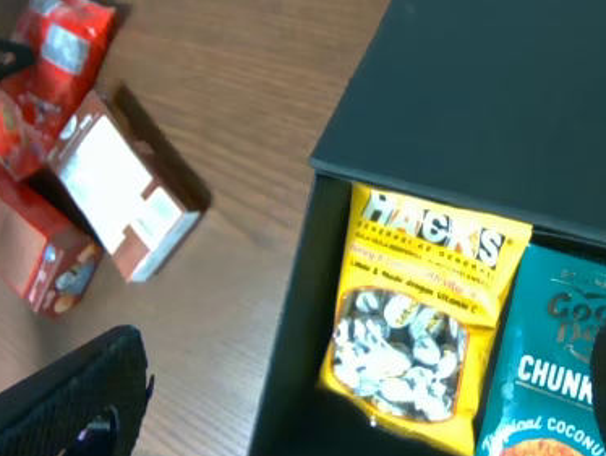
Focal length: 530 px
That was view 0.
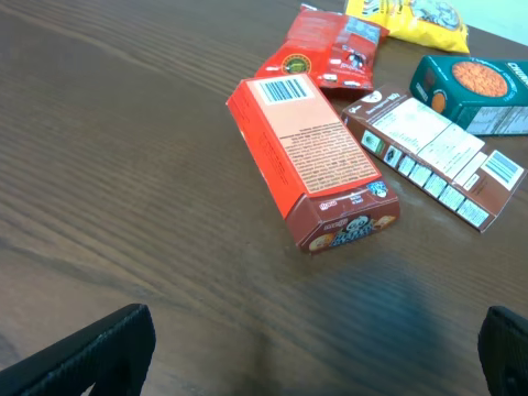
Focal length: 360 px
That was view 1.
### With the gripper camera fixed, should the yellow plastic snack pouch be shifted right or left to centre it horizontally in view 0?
Left

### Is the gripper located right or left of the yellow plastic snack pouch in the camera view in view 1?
Left

